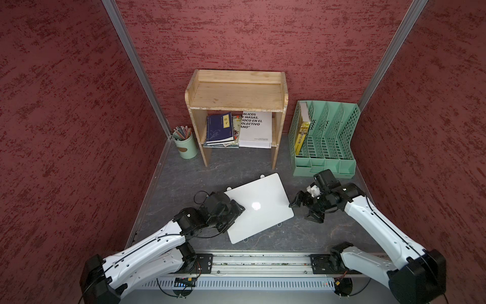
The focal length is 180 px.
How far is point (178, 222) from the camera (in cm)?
52.5
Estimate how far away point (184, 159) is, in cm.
109.7
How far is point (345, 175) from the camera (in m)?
1.006
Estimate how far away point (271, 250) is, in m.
0.796
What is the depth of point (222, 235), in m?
0.832
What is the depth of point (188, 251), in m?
0.669
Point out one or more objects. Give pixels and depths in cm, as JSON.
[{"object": "green pencil cup", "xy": [189, 151], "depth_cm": 106.3}, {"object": "yellow book", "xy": [298, 147], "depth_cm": 106.1}, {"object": "metal base rail", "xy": [203, 270], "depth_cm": 73.8}]
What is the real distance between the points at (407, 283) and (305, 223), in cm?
47.5
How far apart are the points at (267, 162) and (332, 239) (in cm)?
49.7
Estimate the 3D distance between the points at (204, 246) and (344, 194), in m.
0.609
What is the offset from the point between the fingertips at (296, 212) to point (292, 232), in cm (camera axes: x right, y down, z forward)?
-0.3, 11.6, 6.8
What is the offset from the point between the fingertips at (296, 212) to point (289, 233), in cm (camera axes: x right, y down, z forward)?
-1.6, 11.9, 6.7
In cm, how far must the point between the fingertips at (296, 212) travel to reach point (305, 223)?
14.0
